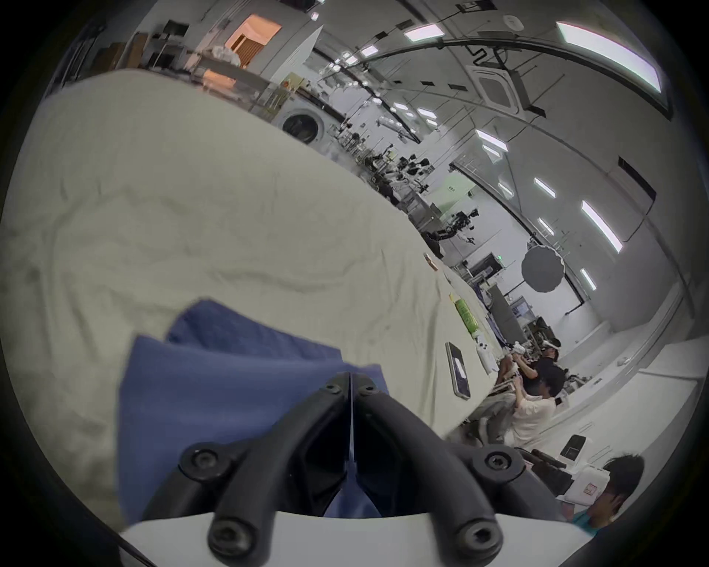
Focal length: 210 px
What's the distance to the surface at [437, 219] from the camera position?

about 505.2 cm

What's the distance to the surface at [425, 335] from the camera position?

about 44.2 cm

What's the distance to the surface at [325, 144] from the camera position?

about 179.4 cm

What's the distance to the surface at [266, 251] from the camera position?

about 26.0 cm

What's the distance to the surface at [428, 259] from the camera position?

about 98.2 cm

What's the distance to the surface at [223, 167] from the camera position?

about 29.3 cm

